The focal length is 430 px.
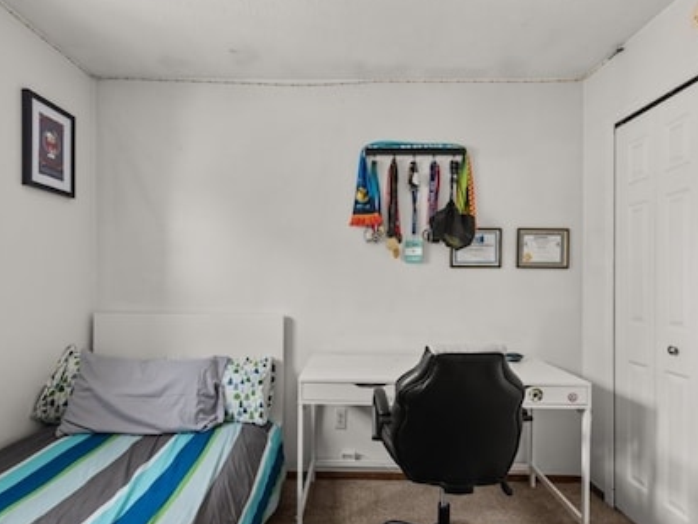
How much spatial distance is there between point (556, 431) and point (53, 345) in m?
3.04

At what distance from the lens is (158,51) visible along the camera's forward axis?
2.47m

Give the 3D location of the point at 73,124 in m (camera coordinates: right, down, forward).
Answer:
(-1.62, -0.80, 2.55)

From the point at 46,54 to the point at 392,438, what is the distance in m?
2.64

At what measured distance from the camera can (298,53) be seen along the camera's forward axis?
2477mm

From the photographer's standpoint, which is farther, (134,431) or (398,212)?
(398,212)

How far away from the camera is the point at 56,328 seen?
235 centimetres

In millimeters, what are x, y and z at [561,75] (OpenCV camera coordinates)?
(1321, -1152, 2748)

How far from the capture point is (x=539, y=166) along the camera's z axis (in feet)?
9.15

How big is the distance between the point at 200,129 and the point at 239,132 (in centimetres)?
25

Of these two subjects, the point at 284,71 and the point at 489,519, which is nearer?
the point at 489,519

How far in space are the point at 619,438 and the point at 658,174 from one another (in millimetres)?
1402

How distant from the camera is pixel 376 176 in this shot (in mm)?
2781

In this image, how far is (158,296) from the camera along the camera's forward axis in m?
2.74

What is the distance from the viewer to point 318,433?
8.91ft

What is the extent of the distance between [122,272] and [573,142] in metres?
3.00

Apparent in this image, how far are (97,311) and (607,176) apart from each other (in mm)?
3205

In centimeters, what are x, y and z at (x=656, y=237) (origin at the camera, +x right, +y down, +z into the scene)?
(151, -11, 214)

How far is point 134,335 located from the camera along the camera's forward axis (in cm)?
264

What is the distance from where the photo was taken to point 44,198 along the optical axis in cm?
231

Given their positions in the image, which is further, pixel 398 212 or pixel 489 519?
pixel 398 212
